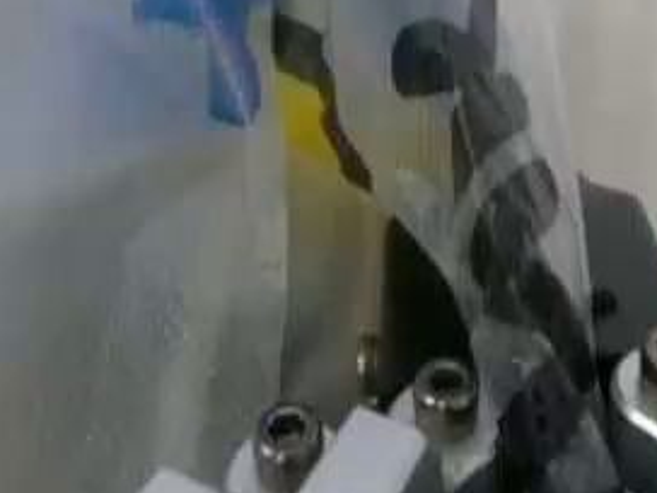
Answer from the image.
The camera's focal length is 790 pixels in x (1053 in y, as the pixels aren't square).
From the look of it, the surface at [578, 10] is 14.2 inches from the camera.
Looking through the camera, the surface at [641, 13] is about 14.9 inches away.
The z-distance from the camera to the surface at [619, 90] is 15.7 inches.
The z-distance from the camera to the surface at [653, 66] is 15.1 inches.
The distance separating the surface at [597, 30] and the surface at [653, 66] is roughly 1.2 inches.
A string stretched from the surface at [619, 90] to the surface at [578, 10] would measure 2.2 inches.
From where the picture was taken, the surface at [597, 30] is about 15.3 inches away.
